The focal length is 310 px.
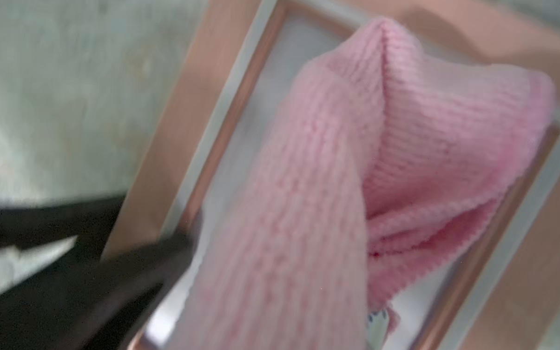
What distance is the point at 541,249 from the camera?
0.102m

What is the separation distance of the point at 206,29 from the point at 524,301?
139mm

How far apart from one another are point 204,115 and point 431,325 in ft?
0.357

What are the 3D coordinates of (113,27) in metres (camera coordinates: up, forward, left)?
(0.063, 0.135, 0.076)

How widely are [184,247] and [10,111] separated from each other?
0.115 metres

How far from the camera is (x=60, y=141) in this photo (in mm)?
148

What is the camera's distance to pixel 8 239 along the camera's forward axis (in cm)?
9.2

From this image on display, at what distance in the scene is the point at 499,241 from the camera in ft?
0.341

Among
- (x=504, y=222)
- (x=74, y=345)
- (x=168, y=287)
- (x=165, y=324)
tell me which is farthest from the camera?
(x=165, y=324)

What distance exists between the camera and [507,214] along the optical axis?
102mm

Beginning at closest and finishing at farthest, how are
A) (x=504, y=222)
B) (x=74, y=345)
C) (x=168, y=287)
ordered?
(x=74, y=345) → (x=504, y=222) → (x=168, y=287)

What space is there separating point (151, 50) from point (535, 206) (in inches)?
6.03

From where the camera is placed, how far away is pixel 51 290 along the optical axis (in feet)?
0.261

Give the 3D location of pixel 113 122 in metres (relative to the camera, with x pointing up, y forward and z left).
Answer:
(0.023, 0.141, 0.076)

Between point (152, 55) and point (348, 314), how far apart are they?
125mm

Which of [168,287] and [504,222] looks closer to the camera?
[504,222]

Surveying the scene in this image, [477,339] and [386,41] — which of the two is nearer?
[386,41]

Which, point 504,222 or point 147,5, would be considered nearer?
point 504,222

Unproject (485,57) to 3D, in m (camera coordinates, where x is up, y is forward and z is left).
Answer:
(0.035, 0.096, -0.065)

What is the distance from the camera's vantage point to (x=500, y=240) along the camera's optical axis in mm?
104

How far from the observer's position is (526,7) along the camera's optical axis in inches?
3.97

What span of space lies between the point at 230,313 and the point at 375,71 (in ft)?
0.209

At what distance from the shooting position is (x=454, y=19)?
95 mm
